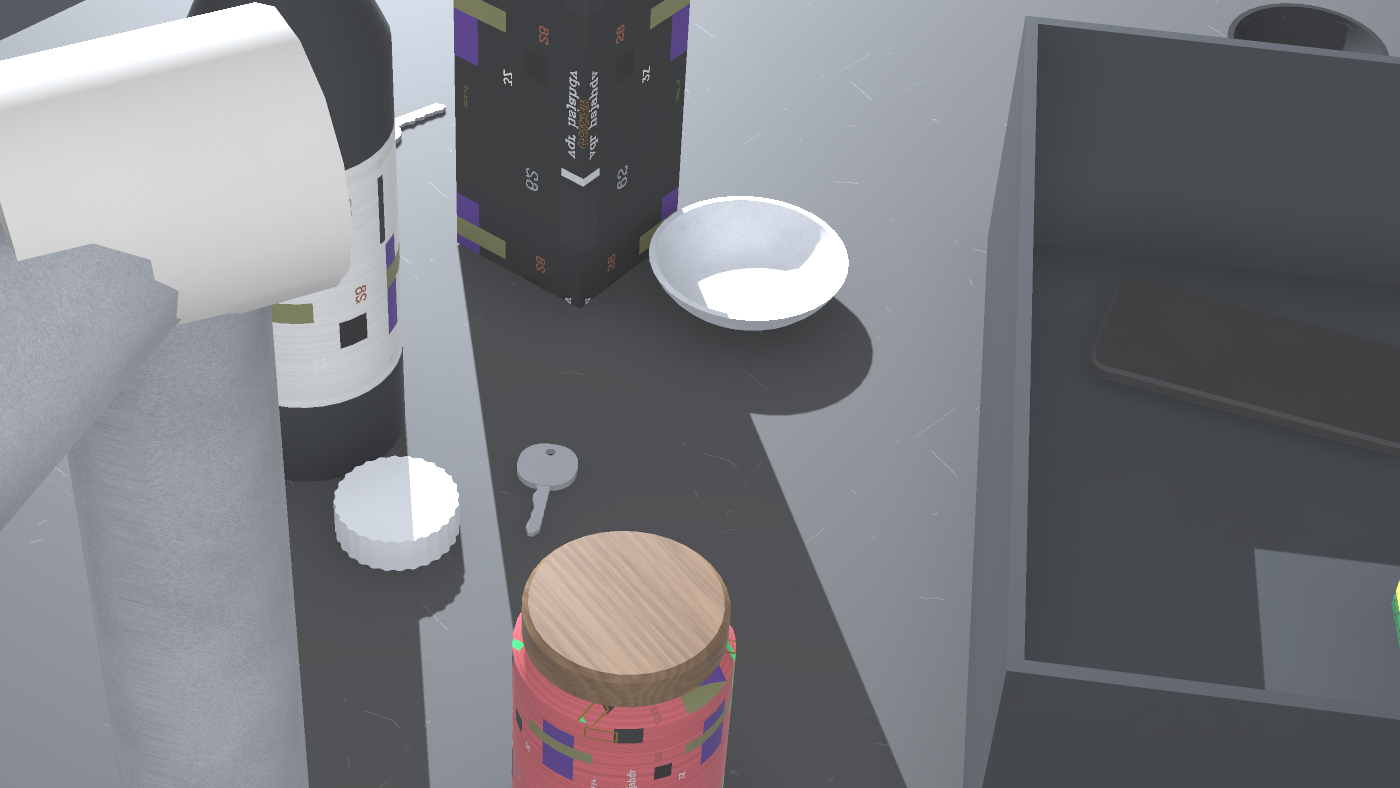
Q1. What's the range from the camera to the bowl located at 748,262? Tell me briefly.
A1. 107 cm, roughly.

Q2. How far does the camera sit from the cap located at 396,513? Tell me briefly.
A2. That's 93 cm.

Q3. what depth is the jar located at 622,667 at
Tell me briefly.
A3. The depth is 74 cm.

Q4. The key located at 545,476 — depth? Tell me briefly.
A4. The depth is 97 cm.

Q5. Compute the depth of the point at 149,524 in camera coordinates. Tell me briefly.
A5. Looks like 52 cm.

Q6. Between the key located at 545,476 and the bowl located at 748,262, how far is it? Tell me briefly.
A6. I get 17 cm.

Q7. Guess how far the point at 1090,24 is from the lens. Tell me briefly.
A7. Roughly 102 cm.

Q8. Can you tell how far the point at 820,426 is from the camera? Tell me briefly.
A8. It's roughly 100 cm from the lens.

